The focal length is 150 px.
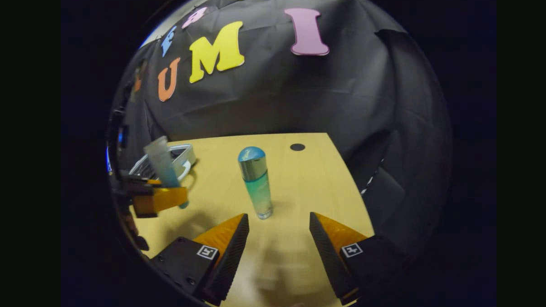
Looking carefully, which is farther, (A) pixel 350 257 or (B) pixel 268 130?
(B) pixel 268 130

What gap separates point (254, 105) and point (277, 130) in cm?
18.3

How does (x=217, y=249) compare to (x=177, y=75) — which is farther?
(x=177, y=75)

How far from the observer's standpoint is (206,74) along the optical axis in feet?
2.03

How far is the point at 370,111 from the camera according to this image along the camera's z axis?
610 millimetres

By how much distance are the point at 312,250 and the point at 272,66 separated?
74.6 cm

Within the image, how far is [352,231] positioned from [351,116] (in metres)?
0.70

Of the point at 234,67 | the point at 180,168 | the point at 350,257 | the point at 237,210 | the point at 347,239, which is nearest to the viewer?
the point at 350,257

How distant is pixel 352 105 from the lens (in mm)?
614

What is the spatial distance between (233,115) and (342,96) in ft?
1.79

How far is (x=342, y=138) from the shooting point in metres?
0.72

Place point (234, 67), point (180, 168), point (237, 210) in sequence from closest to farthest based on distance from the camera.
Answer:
point (237, 210) → point (180, 168) → point (234, 67)

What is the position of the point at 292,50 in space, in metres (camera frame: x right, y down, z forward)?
(0.081, -0.518, 0.508)

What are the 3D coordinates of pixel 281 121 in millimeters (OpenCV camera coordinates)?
(40, -177, 720)

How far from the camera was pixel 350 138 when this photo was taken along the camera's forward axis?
0.71m

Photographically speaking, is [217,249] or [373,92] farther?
[373,92]

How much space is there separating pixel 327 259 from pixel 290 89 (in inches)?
27.27

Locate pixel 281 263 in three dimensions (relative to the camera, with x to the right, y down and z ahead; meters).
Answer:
(0.012, 0.204, 0.182)

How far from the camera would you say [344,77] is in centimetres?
55.2

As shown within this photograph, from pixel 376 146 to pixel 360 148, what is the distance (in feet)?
0.35

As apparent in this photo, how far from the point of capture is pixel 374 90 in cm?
54.8

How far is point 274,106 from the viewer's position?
68.0 centimetres

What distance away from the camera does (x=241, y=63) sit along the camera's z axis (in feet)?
1.90
